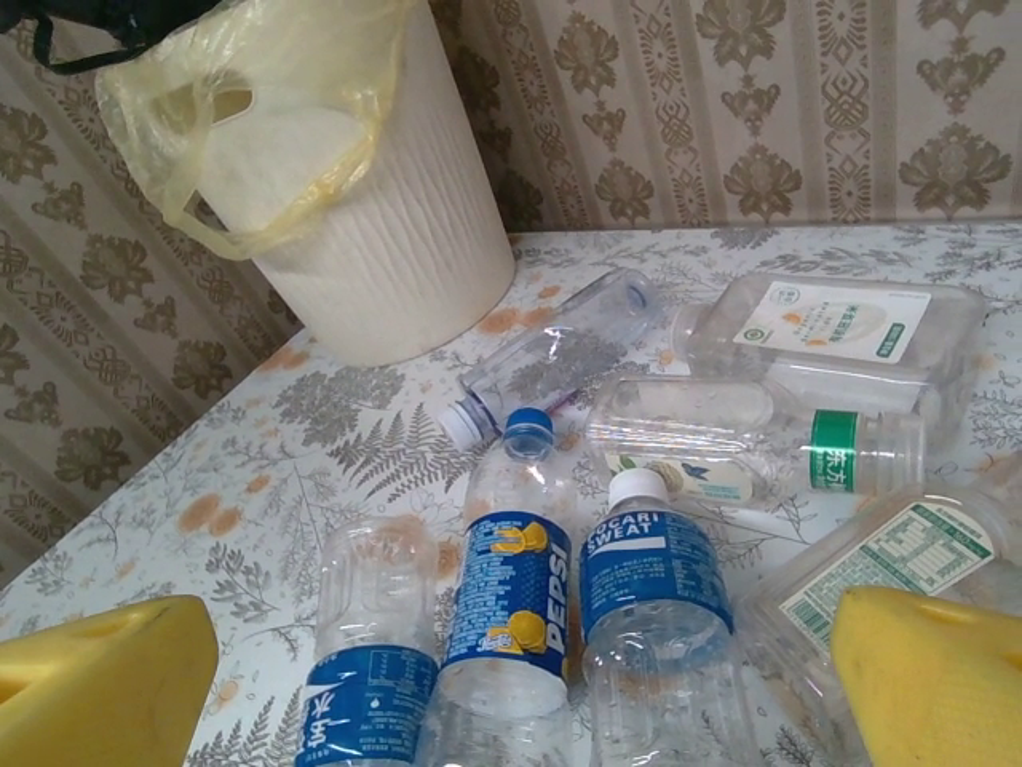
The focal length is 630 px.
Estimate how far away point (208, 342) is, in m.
0.71
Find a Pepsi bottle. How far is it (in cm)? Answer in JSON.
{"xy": [511, 600], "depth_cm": 27.5}
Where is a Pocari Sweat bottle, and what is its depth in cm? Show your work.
Position in the image: (655, 592)
Endpoints: (584, 626), (732, 613)
Size in the image = sqrt((732 - 584)^2 + (626 - 613)^2) = 149 px
Real size ≈ 6.0 cm
Distance from the camera = focal length * real size / size in the image = 630 * 6.0 / 149 = 25.4 cm
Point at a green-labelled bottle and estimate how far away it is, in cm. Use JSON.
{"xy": [767, 440], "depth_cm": 30.2}
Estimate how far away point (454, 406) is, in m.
0.43
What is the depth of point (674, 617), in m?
0.24
